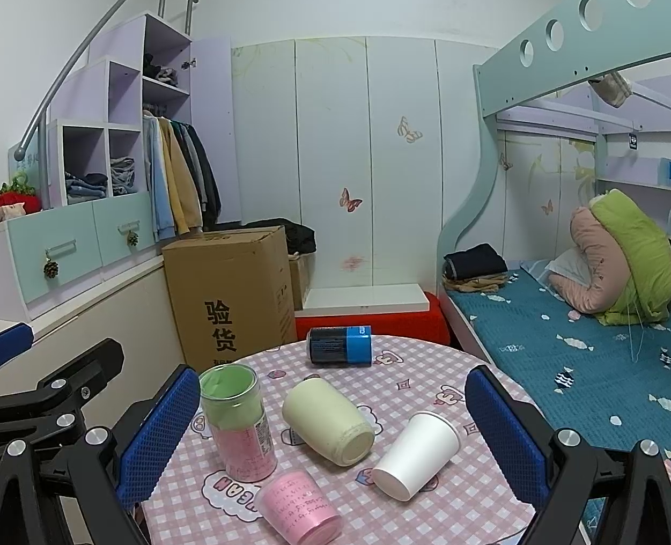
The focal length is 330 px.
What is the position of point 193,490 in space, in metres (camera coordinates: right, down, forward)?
(-0.168, 0.260, 0.306)

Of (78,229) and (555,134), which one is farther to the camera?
(555,134)

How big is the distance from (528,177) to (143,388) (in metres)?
2.205

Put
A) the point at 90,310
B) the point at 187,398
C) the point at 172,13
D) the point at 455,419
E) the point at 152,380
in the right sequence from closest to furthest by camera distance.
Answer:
1. the point at 187,398
2. the point at 455,419
3. the point at 90,310
4. the point at 152,380
5. the point at 172,13

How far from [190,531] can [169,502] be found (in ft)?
0.174

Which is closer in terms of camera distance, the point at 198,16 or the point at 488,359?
the point at 488,359

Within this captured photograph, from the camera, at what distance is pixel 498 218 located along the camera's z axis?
1768 millimetres

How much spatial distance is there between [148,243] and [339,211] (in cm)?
101.9

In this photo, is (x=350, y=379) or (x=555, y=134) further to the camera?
(x=555, y=134)

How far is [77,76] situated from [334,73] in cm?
131.9

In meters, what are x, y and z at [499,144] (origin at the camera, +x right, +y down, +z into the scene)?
(0.944, -0.741, 1.643)

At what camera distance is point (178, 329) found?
127.5 cm

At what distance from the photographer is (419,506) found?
28.1 centimetres

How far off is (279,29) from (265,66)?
25.9 centimetres

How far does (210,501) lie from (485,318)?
128.7cm

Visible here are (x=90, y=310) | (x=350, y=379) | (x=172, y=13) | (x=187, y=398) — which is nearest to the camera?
(x=187, y=398)

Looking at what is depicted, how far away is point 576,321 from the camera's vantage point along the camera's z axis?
3.849 ft

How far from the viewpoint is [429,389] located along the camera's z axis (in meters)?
0.490

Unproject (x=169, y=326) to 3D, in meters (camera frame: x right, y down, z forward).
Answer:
(-0.686, 0.224, 1.236)

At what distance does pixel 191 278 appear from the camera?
1.196 metres

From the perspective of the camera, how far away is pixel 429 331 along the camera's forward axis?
1578 mm

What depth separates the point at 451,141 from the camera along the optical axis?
167.4 centimetres

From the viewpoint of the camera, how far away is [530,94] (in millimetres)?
1023
